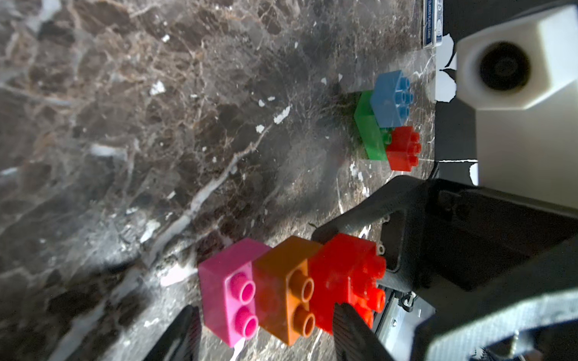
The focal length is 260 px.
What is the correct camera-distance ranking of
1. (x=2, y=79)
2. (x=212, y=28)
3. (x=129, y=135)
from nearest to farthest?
(x=2, y=79) < (x=129, y=135) < (x=212, y=28)

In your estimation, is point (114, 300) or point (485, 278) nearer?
point (114, 300)

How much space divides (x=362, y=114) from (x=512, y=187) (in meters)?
0.12

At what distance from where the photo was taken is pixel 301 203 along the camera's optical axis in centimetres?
18.3

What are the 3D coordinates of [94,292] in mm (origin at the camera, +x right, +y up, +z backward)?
(-66, -36, -82)

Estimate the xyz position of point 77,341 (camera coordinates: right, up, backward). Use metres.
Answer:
(-0.069, -0.049, -0.079)

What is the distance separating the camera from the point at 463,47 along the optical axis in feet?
0.41

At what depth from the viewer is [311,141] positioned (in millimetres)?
188

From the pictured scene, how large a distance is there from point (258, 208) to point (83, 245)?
3.34 inches

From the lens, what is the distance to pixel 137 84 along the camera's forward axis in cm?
8.6

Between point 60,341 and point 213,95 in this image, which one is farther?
point 213,95

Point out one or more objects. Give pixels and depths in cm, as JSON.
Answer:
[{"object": "light blue square plastic brick", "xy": [391, 99], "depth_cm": 21.6}, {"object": "dark marble worktop", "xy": [100, 145], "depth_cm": 7.9}, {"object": "pink square plastic brick", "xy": [226, 296], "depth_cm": 10.7}, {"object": "orange-red square plastic brick", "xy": [343, 276], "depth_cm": 10.4}, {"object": "long green plastic brick", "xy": [368, 129], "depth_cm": 25.3}, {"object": "brown-orange square plastic brick", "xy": [282, 289], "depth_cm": 10.5}]

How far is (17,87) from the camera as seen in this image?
2.40 inches

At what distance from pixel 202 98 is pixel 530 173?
15.6 cm

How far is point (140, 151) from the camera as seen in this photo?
0.293 ft

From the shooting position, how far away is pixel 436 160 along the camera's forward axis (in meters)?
0.72

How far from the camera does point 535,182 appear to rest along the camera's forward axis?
0.13 meters

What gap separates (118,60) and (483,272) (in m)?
0.19
